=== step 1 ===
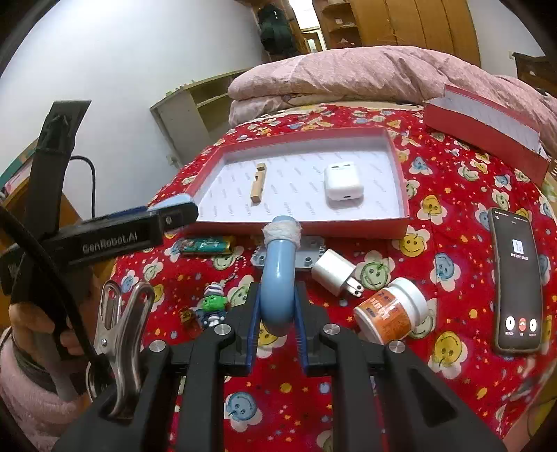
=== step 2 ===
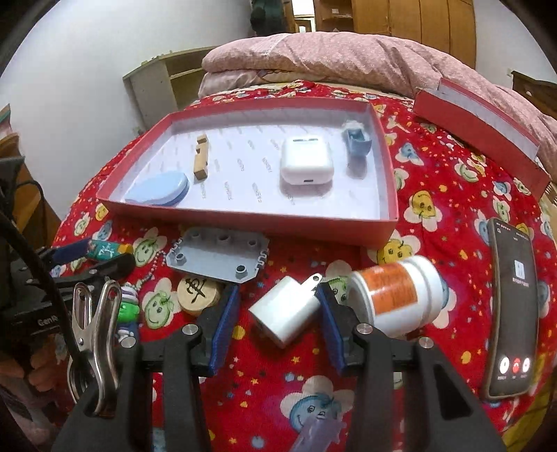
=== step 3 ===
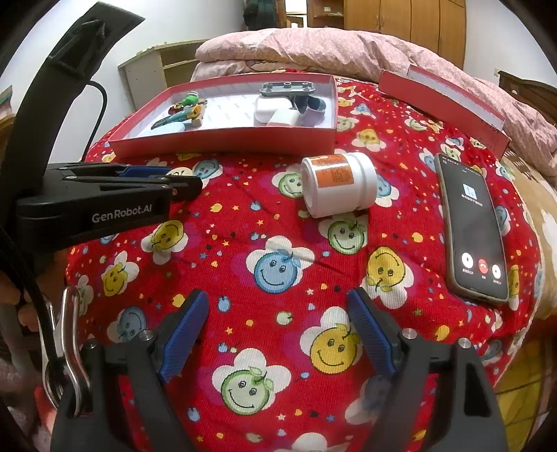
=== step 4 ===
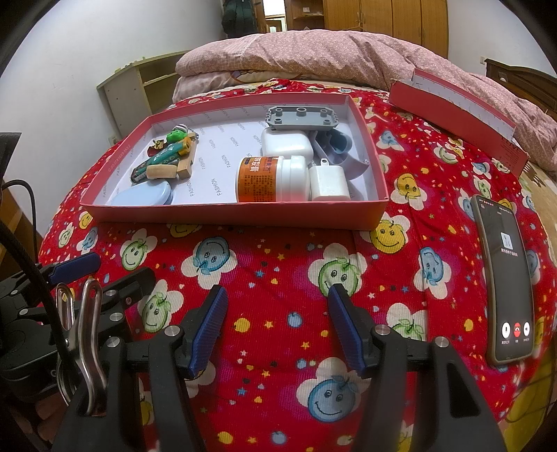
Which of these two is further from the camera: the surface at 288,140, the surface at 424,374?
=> the surface at 288,140
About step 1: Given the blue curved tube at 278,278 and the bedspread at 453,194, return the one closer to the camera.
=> the blue curved tube
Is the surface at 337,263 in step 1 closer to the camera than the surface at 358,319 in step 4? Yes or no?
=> no
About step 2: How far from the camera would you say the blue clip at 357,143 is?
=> 0.159m
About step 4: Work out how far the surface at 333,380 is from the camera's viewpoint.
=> 0.094m
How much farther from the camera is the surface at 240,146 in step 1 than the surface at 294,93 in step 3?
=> 0.133m
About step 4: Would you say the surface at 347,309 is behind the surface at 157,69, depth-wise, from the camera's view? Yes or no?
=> no
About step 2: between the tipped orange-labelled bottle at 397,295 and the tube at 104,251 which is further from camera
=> the tube
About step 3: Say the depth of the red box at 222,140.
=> 0.179m
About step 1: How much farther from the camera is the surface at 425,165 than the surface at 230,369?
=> 0.158m
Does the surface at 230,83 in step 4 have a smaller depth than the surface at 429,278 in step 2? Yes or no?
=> no
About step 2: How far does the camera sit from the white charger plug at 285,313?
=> 0.102m
